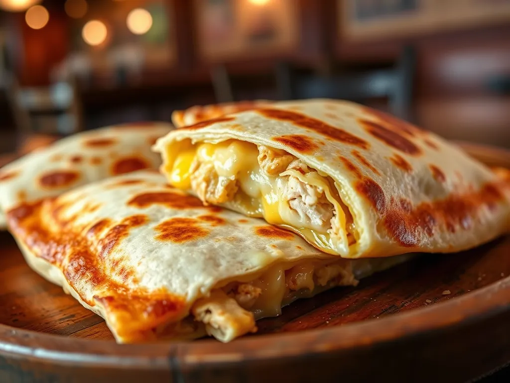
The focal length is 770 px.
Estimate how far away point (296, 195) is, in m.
0.291
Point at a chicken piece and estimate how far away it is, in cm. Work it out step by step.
Location: (223, 316)
Opposite edges: (194, 303), (255, 331)
Apparent size = sqrt((255 - 194)^2 + (331 - 303)^2) = 67 px
Physical size ≈ 2.2 cm
Distance from the camera = focal length * physical size / apparent size = 770 * 2.2 / 67 = 25.3 cm
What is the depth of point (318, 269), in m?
0.285
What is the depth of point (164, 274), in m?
0.258
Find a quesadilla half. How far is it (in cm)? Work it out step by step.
Location: (172, 259)
Opposite edges: (13, 232), (404, 259)
Apparent size = sqrt((404 - 13)^2 + (259 - 232)^2) = 392 px
Physical size ≈ 14.2 cm
Distance from the camera = focal length * physical size / apparent size = 770 * 14.2 / 392 = 27.9 cm
